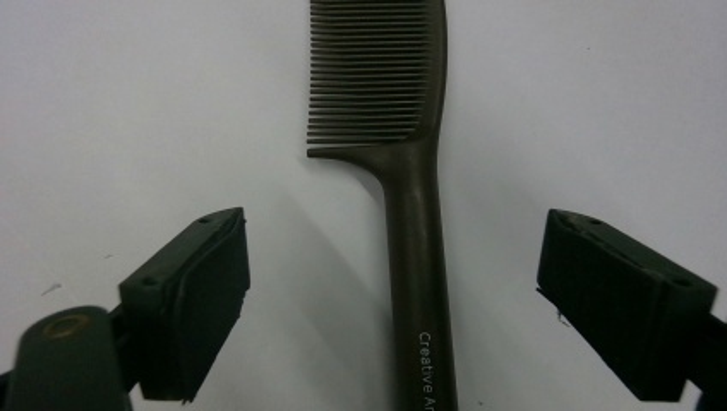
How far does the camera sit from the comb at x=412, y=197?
I'd estimate 4.8 in.
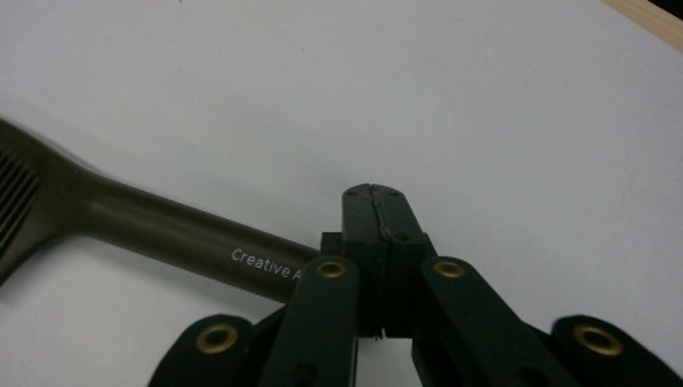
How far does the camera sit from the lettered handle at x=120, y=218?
I'd estimate 4.1 in.
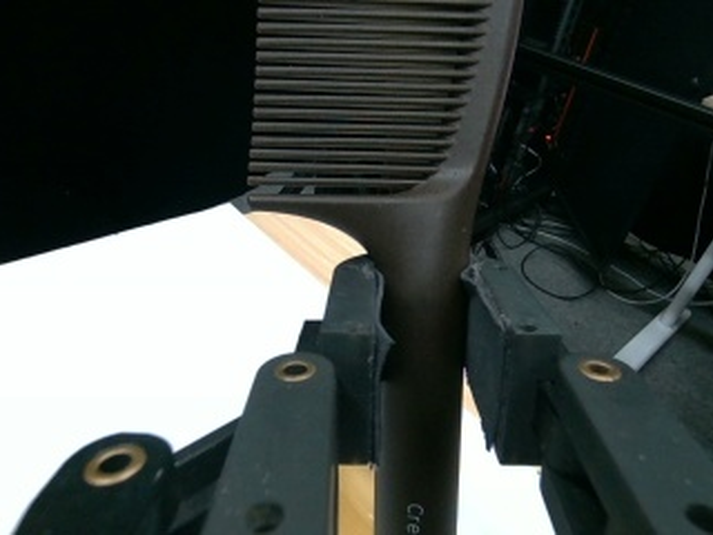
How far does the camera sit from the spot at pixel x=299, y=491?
I'd estimate 2.0 in.
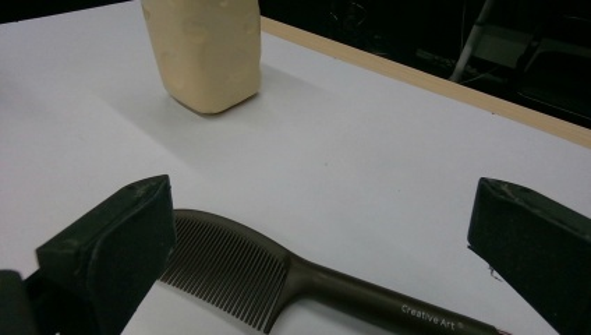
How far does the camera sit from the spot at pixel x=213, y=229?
I'd estimate 7.5 in.
